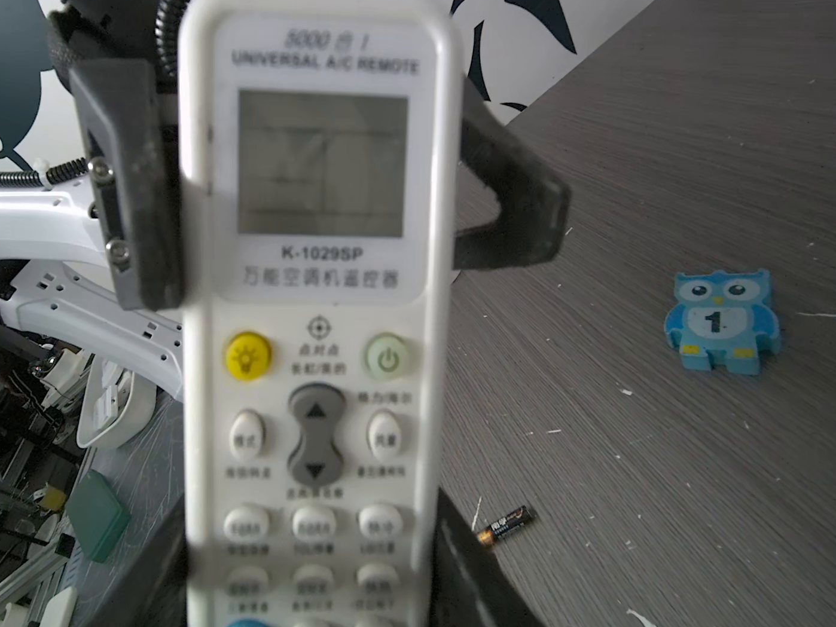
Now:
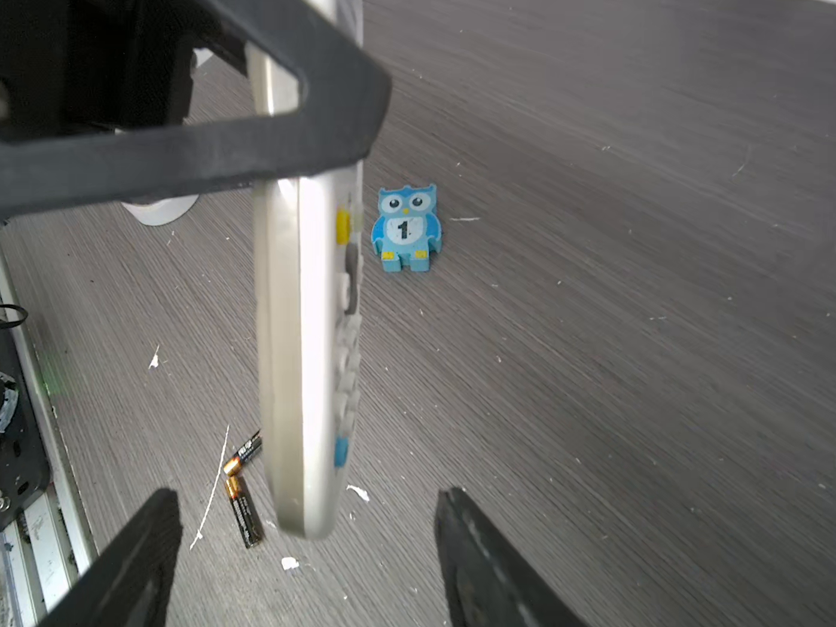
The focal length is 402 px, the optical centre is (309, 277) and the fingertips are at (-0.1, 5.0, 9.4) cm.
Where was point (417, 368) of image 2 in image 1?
[742, 496]
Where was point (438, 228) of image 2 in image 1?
[774, 323]
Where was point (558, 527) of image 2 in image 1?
out of view
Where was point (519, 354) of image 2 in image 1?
out of view
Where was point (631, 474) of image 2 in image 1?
out of view
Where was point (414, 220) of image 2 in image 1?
[732, 312]
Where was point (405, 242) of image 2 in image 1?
[718, 337]
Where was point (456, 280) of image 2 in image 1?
[814, 394]
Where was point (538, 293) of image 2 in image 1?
out of view
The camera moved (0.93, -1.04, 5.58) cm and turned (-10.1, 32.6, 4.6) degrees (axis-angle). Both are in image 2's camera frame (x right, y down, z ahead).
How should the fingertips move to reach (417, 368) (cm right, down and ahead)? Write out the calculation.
Same point in image 1: (742, 496)
Lens distortion: small, but non-square pixels can throw off triangulation
Depth ≈ 29.1 cm
Right of the camera ≈ 7.8 cm
Down from the camera ≈ 6.2 cm
Offset = (right, down, depth) − fingertips = (7.8, 6.2, 29.1) − (-0.1, 5.0, 9.4) = (7.9, 1.2, 19.7) cm
Between the fingers? no
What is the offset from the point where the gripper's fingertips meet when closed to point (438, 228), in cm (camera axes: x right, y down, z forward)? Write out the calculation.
Same point in image 1: (774, 323)
Lens distortion: small, but non-square pixels can throw off triangulation
Depth ≈ 31.6 cm
Right of the camera ≈ 10.2 cm
Down from the camera ≈ -3.6 cm
Offset = (right, down, depth) − fingertips = (10.2, -3.6, 31.6) − (-0.1, 5.0, 9.4) = (10.3, -8.6, 22.2) cm
Between the fingers? no
